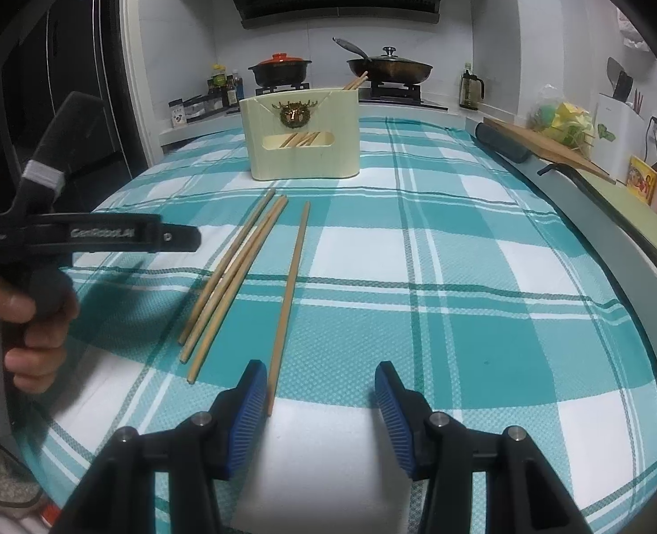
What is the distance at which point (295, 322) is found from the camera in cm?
17.4

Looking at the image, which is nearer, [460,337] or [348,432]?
[348,432]

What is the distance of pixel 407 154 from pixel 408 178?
12.9 centimetres

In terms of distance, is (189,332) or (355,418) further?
(189,332)

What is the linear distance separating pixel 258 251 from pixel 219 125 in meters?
0.749

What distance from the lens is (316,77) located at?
43.36 inches

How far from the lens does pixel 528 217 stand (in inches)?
11.18

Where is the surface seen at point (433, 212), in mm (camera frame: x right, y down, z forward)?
(116, -62, 283)

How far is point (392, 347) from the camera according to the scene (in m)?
0.156

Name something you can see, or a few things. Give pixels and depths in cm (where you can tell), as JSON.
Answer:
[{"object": "holder", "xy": [302, 137], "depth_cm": 33.5}, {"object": "red-lidded pot", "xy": [280, 69], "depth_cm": 81.8}, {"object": "cutting board", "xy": [551, 146]}, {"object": "lidded pan", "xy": [388, 69], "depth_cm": 74.3}, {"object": "knife block", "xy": [622, 115]}, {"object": "chopsticks", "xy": [235, 271], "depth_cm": 21.6}]

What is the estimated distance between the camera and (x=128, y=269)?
0.233 metres

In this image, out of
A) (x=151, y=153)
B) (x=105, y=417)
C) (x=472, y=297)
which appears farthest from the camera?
(x=151, y=153)

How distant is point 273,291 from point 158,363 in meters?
0.099

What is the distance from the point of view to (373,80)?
83.2 centimetres

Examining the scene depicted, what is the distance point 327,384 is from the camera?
0.139 meters

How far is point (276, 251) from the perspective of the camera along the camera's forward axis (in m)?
0.237

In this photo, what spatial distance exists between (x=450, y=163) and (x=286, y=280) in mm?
379

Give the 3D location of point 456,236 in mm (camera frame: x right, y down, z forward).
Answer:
(126, -32, 247)
